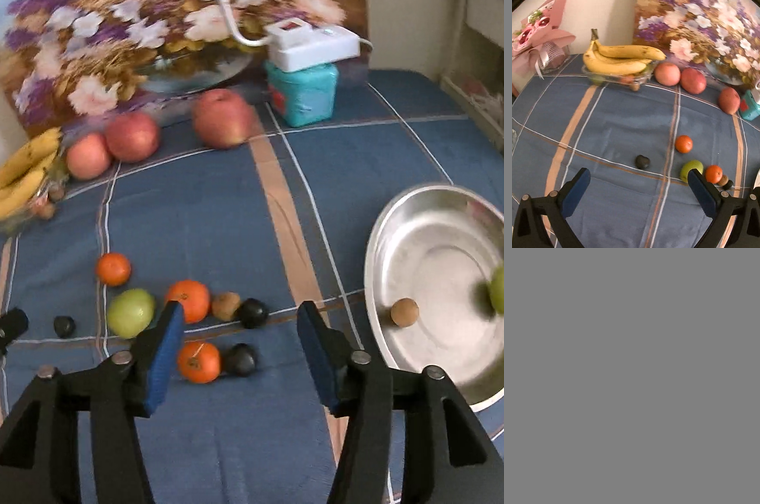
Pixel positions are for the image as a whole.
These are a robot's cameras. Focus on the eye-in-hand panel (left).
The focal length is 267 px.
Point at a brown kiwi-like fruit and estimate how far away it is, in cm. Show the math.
Location: (226, 305)
Edges: (226, 292), (226, 321)
Apparent size = 321 − 292 = 29 px
True size ≈ 2.6 cm
Depth = focal length × true size ÷ apparent size = 267 × 2.6 ÷ 29 = 23.9 cm
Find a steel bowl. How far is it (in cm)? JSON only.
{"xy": [383, 245], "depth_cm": 22.4}
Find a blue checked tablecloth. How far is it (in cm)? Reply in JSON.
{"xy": [205, 219], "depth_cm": 28.4}
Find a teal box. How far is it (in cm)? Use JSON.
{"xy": [303, 91], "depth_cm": 29.0}
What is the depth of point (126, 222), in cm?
30.1
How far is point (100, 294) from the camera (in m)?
0.263
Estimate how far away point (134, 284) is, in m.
0.263
